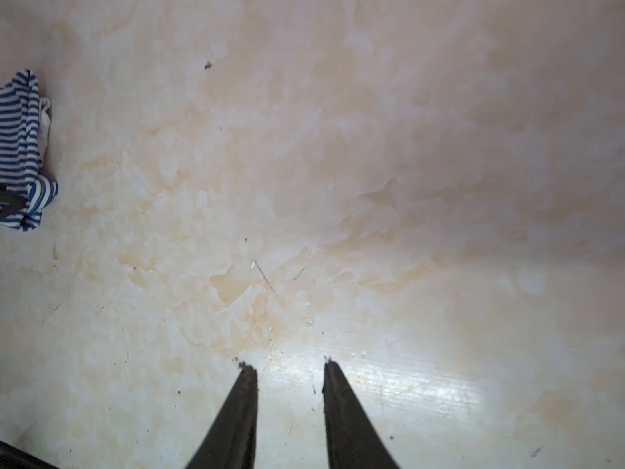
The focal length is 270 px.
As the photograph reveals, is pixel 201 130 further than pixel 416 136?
Yes

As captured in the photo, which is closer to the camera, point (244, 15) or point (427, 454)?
point (427, 454)

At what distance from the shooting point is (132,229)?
0.27 meters

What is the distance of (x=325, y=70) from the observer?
0.21 m

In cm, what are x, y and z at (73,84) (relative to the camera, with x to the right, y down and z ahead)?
(-29.7, -17.4, 30.4)

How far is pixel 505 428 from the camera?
178 millimetres

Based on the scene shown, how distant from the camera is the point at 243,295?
23.1 cm

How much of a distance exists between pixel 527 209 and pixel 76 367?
458 mm

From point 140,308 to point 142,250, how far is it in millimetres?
57

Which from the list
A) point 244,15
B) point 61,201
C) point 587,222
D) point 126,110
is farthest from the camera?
point 61,201

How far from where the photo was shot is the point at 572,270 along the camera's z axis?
0.17m

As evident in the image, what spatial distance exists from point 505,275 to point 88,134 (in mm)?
425

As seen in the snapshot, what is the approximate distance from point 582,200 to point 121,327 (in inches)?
15.48

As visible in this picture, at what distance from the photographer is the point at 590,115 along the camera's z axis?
0.541 ft

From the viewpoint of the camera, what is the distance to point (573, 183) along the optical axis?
0.549 ft

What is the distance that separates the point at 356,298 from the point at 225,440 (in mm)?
150

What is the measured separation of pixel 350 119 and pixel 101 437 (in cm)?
40.5

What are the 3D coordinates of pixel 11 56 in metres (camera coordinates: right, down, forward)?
(-0.438, -0.243, 0.347)

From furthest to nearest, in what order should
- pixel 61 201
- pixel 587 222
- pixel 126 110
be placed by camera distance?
pixel 61 201
pixel 126 110
pixel 587 222

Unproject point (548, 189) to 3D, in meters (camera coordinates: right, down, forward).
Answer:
(0.138, -0.025, 0.171)

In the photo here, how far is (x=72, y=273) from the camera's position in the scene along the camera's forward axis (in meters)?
0.30

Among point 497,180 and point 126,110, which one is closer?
point 497,180

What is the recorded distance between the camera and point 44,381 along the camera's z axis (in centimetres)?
32.0
